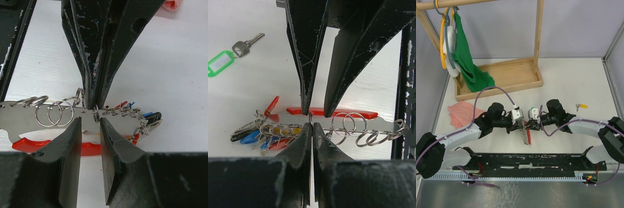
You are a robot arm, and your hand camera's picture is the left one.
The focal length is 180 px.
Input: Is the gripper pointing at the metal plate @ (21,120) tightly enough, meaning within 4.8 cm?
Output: no
